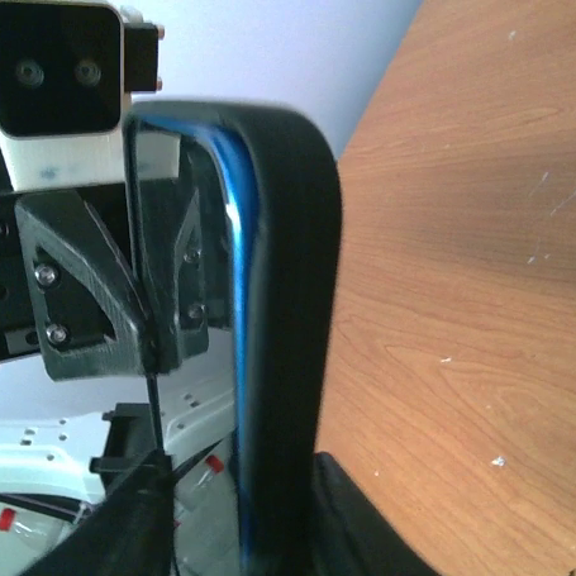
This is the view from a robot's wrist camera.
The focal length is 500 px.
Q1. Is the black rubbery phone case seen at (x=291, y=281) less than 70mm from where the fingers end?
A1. yes

